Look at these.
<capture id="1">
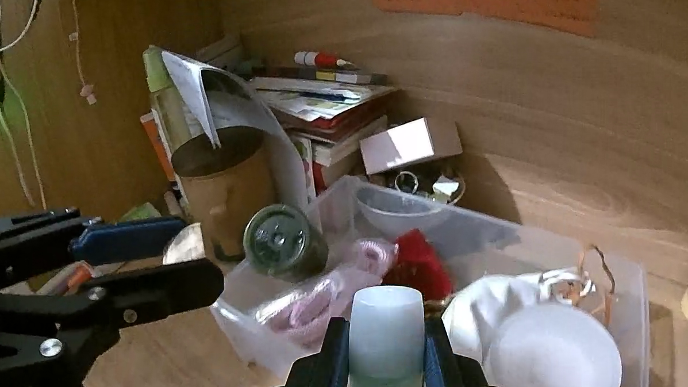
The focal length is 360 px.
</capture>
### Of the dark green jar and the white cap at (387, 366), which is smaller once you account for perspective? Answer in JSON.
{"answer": "white cap"}

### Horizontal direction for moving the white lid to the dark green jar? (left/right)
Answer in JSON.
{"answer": "left"}

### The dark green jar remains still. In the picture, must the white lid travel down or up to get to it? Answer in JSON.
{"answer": "up"}

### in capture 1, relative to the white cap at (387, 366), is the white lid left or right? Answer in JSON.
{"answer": "right"}

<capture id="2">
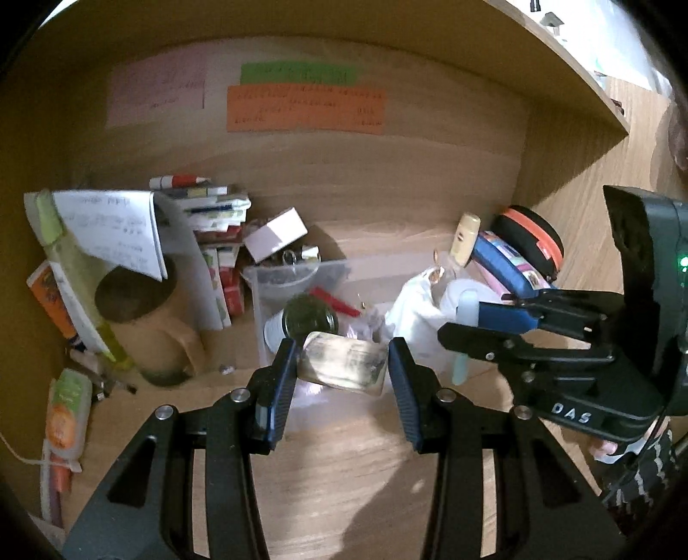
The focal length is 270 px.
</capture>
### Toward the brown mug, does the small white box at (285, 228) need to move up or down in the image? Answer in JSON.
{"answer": "down"}

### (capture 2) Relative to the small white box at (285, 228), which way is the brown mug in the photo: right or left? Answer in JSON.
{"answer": "left"}

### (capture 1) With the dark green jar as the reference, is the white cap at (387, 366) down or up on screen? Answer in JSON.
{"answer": "down"}

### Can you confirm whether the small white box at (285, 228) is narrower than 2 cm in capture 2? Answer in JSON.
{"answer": false}

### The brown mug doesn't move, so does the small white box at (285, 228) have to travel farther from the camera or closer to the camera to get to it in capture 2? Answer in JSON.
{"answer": "closer"}

